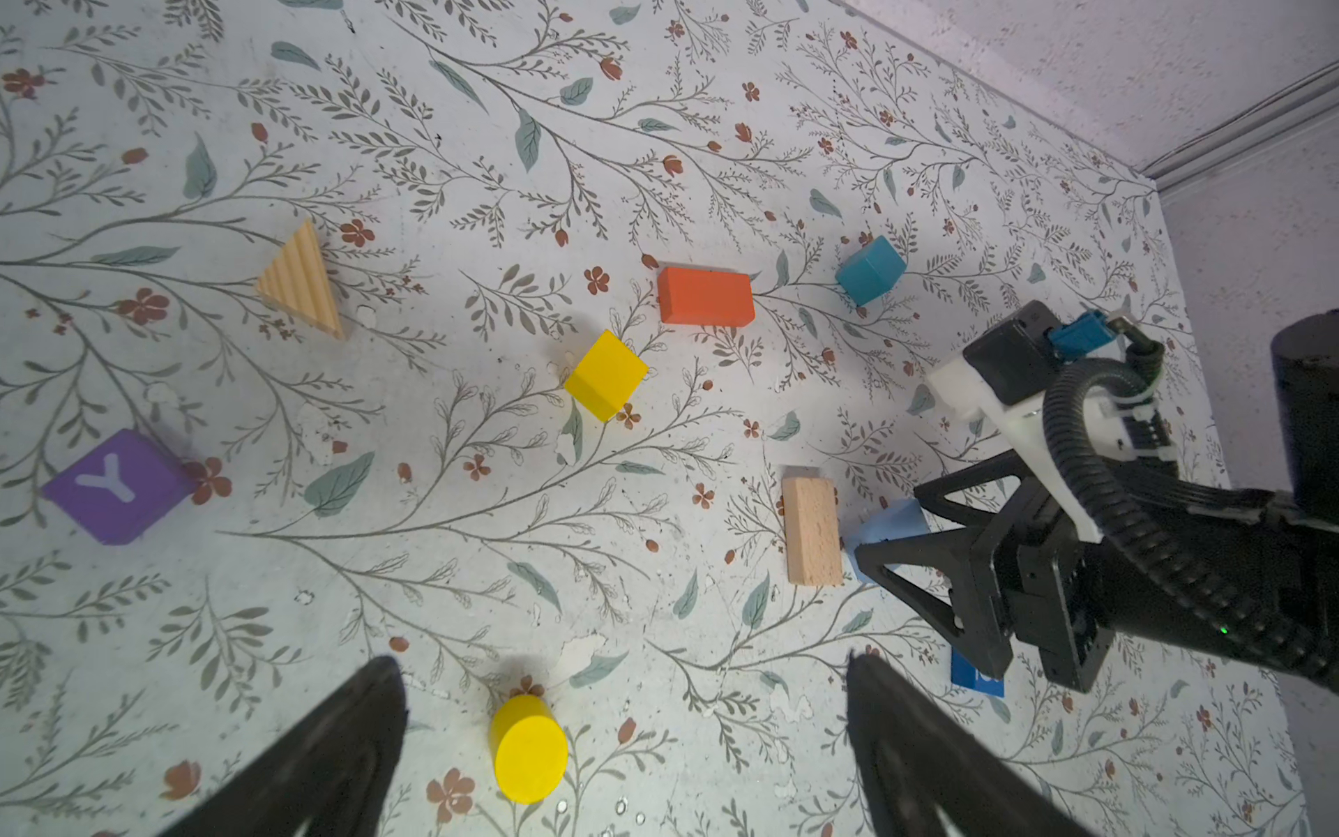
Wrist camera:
In the picture, would the yellow cylinder be moved right or left to get to the teal cube at pixel (872,271)?
[A] right [B] left
A
right or left: where does the yellow cube at pixel (611,370) have to go to get to the teal cube at pixel (872,271)?
[A] right [B] left
A
which direction in depth does the yellow cylinder travel to get to the orange brick at pixel (704,298): farther from the camera or closer to it?
[A] farther [B] closer
A
If the gripper fingers can only open to 70 mm, is the orange brick at pixel (704,298) narrow enough to fit between them?
[A] Yes [B] No
A
From the yellow cylinder, is the orange brick at pixel (704,298) down or up in the frame?
[A] down [B] up
B
With the teal cube at pixel (872,271) as the fixed target, is the yellow cylinder moved down or up in the image?
[A] up [B] down
A
For the yellow cube at pixel (611,370) to reach the yellow cylinder, which vertical direction in the image does it need to move?
[A] down [B] up
A
